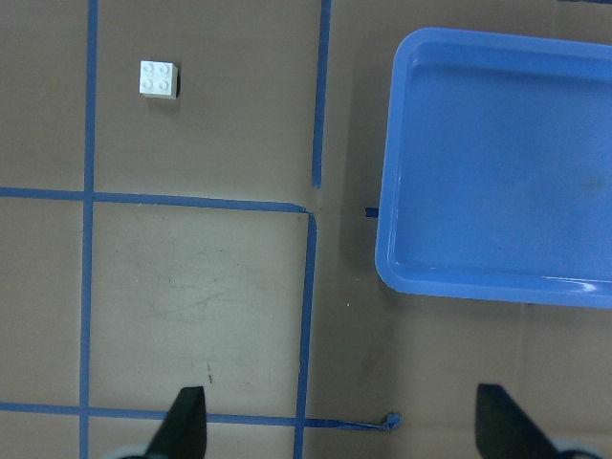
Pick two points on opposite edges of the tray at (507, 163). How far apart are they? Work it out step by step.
True span: about 26.2 cm
Opposite edges: (491, 299), (513, 35)
Span in the image = sqrt((513 - 491)^2 + (299 - 35)^2) = 265 px
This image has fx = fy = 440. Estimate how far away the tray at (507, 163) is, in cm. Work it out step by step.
Distance from the camera = focal length * true span / span in the image = 440 * 26.2 / 265 = 43.5 cm
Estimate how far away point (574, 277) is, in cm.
48.5
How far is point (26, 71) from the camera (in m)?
0.459
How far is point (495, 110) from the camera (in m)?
0.467
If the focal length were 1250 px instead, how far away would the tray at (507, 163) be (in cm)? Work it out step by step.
Distance from the camera = focal length * true span / span in the image = 1250 * 26.2 / 265 = 123.6 cm
